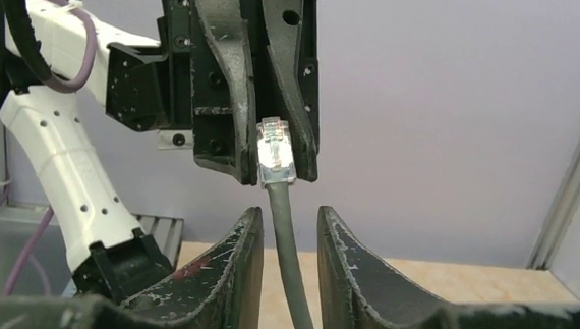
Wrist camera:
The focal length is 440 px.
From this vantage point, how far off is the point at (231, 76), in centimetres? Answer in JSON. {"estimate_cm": 15.6}
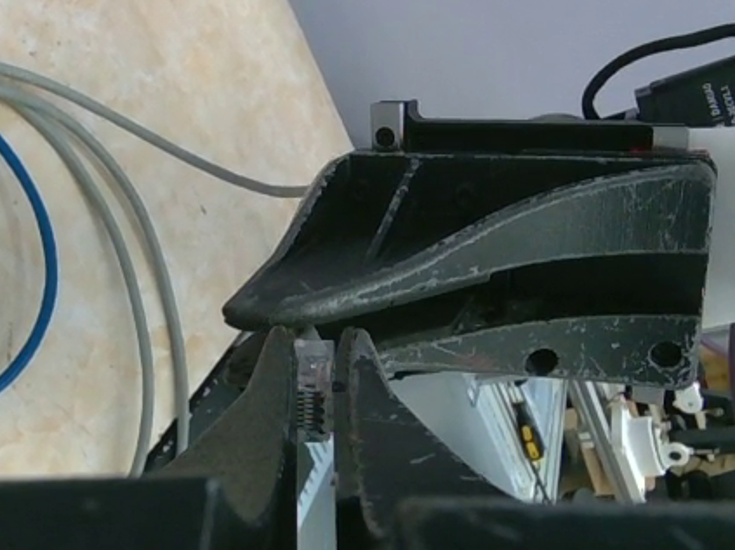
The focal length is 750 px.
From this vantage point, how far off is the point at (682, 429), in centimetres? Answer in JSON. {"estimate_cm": 146.9}
